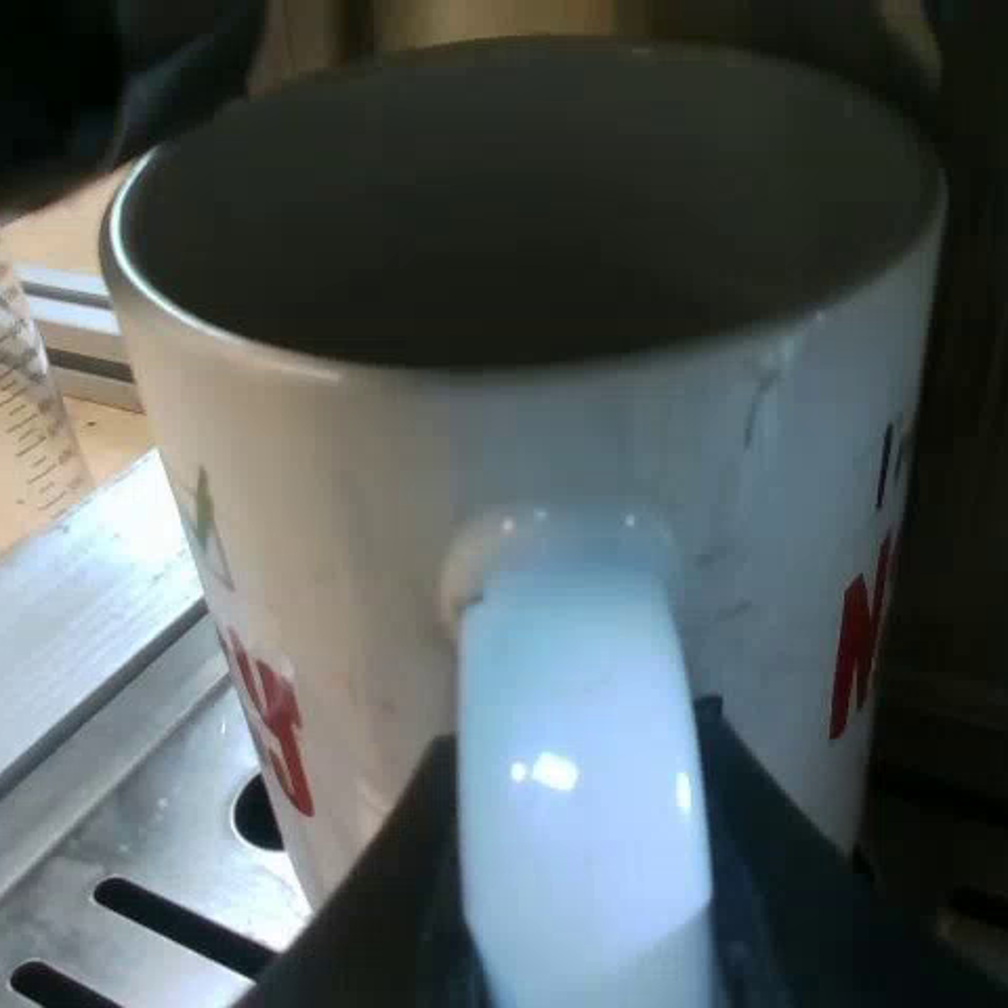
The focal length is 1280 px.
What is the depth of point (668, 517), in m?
0.108
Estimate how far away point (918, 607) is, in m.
0.184
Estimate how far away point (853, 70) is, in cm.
14.4
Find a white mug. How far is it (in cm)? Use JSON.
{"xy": [523, 337], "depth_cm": 17.5}
